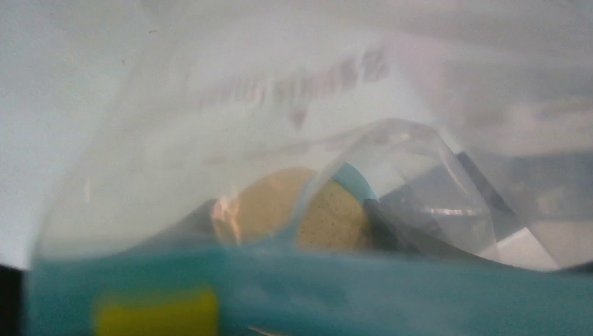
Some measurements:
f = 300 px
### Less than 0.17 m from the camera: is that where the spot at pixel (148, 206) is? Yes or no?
No.

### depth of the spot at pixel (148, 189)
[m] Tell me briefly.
The depth of the spot at pixel (148, 189) is 0.291 m.

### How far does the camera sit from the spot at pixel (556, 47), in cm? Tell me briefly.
The spot at pixel (556, 47) has a depth from the camera of 29.2 cm.

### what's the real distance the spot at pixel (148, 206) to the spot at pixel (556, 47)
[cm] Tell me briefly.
Straight-line distance, the spot at pixel (148, 206) to the spot at pixel (556, 47): 43.1 cm.

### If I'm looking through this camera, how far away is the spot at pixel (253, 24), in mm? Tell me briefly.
The camera is separated from the spot at pixel (253, 24) by 254 mm.

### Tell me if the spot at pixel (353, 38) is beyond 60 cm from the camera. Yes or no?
No.

